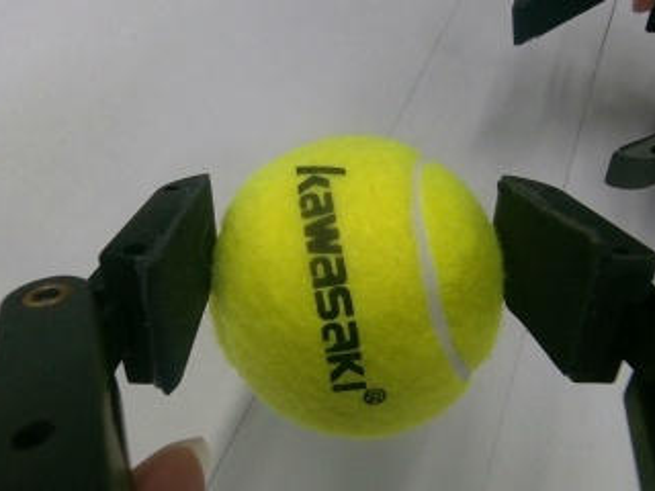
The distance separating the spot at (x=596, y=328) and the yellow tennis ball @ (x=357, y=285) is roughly 1.7 inches.
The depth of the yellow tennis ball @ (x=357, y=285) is 2.6 inches.
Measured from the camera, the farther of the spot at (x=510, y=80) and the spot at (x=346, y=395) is the spot at (x=510, y=80).
